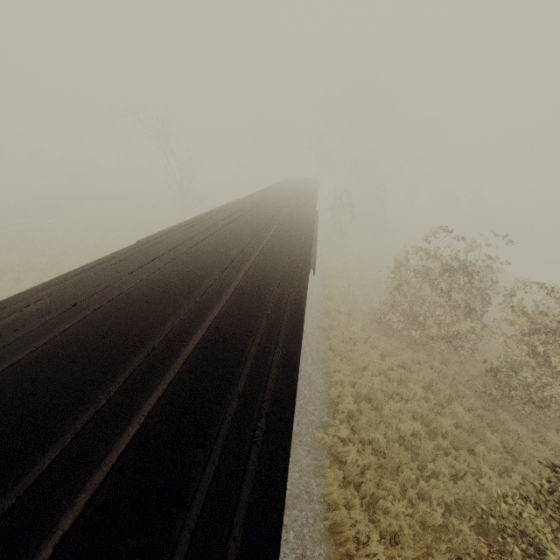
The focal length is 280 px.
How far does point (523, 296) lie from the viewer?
794 inches

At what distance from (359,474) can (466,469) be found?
3.16 metres

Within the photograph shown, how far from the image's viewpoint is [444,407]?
991 cm

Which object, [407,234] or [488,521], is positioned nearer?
[488,521]

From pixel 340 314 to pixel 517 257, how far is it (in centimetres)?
3182

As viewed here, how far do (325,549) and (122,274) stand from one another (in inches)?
253

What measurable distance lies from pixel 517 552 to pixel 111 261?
8.56 m

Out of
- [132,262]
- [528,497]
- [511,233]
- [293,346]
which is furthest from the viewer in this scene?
[511,233]

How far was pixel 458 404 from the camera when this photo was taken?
931 cm

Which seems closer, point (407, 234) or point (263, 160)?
point (407, 234)

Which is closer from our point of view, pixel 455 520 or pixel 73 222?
pixel 455 520

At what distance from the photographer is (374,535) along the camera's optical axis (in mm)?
5668

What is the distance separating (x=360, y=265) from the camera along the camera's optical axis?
2205 centimetres

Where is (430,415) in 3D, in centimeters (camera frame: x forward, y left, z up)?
(897, -481, -433)

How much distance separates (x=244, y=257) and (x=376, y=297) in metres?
13.4

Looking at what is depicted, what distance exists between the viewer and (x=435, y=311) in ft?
35.2

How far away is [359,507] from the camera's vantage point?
666cm

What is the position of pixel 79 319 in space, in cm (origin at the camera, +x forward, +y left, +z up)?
(265, 190, -38)

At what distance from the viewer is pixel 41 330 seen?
2.52 metres

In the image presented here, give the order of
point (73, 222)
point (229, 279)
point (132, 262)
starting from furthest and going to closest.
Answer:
point (73, 222)
point (132, 262)
point (229, 279)

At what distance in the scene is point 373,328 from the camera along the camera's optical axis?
530 inches
